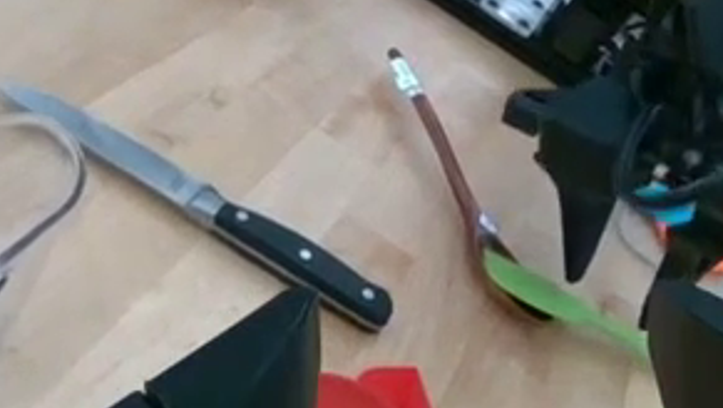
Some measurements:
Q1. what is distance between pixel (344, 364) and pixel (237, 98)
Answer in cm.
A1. About 18.2 cm

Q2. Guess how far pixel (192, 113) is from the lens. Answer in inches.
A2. About 17.9 in

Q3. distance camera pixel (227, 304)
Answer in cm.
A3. About 37.5 cm

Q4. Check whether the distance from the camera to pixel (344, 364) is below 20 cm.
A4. No

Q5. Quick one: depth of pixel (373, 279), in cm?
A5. About 42.5 cm

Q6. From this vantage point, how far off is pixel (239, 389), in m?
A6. About 0.076 m

